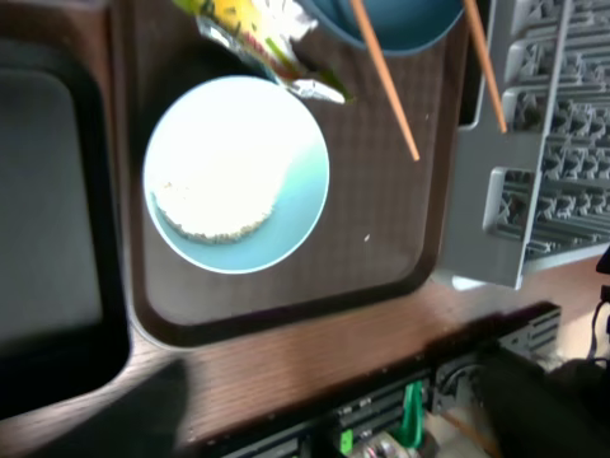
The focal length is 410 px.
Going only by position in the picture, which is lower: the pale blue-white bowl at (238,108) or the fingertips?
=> the fingertips
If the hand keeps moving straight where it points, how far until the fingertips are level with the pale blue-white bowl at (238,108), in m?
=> 0.215 m
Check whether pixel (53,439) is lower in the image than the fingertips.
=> yes
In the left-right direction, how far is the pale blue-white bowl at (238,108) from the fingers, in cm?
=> 6.5 cm left
